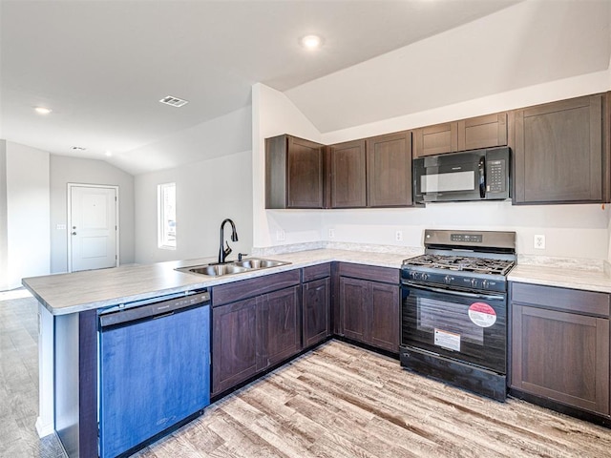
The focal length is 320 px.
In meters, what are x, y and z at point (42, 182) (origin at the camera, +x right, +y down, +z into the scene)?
(-5.16, -0.91, 6.24)

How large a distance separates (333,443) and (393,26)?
2.83 metres

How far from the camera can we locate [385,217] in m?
3.58

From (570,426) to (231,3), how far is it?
11.3 feet

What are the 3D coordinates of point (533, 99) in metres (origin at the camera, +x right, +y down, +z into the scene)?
(1.90, -1.08, 2.65)

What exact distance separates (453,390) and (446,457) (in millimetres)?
781

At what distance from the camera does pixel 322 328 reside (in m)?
3.17

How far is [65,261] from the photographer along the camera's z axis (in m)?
6.89

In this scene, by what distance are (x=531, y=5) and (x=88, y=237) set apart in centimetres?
841

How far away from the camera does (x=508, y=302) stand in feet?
7.42

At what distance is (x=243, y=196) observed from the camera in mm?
5055

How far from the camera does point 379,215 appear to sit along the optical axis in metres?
3.63

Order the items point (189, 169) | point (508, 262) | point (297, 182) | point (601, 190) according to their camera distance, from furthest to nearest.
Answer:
point (189, 169), point (297, 182), point (508, 262), point (601, 190)

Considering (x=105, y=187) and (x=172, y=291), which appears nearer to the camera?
(x=172, y=291)

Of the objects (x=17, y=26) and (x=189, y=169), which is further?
(x=189, y=169)

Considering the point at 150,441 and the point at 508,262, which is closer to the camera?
the point at 150,441

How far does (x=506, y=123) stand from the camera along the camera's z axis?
2.54 meters

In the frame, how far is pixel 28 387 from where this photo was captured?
8.14 feet

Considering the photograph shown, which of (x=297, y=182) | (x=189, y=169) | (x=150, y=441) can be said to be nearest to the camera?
(x=150, y=441)

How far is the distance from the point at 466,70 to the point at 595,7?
827mm

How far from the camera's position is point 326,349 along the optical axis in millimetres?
3141

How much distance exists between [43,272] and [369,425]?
6940 millimetres

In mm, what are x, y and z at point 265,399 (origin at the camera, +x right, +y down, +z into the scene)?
(-287, 1235, 2305)
